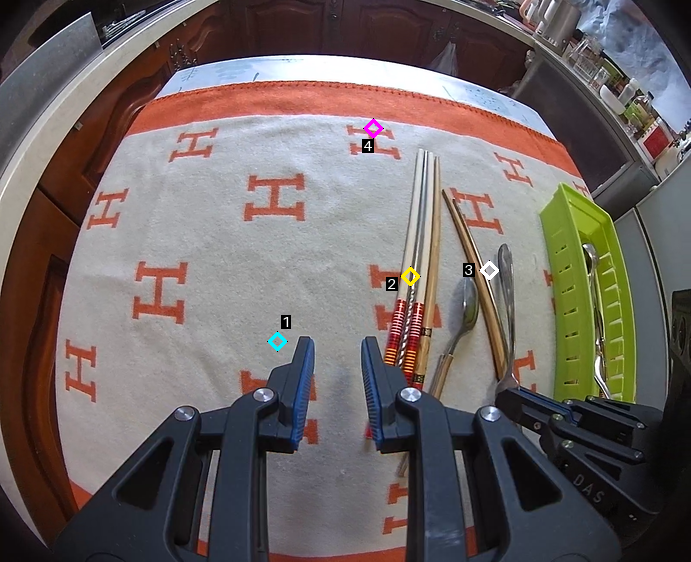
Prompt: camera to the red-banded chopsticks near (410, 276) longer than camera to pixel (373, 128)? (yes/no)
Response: No.

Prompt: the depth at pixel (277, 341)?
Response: About 0.157 m.

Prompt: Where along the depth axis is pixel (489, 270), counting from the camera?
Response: About 0.191 m.

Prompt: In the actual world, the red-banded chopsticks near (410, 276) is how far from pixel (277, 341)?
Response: About 0.098 m.

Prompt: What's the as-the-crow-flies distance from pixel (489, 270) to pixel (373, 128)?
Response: About 0.172 m.

